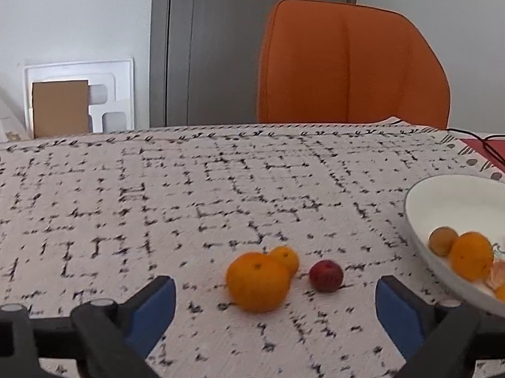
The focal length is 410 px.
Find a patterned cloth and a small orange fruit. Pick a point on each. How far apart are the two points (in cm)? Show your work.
Patterned cloth: at (52, 226), depth: about 31.6 cm
Small orange fruit: at (258, 281), depth: about 25.9 cm
Offset across the image: about 18.3 cm
Depth offset = 31.6 - 25.9 = 5.7 cm
Distance = sqrt(offset across the image^2 + depth offset^2) = sqrt(18.3^2 + 5.7^2) = 19.2 cm
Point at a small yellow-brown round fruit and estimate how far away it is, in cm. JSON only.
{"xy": [447, 236], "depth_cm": 32.9}
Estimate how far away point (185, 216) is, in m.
0.351
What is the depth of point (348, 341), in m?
0.258
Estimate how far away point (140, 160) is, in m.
0.435
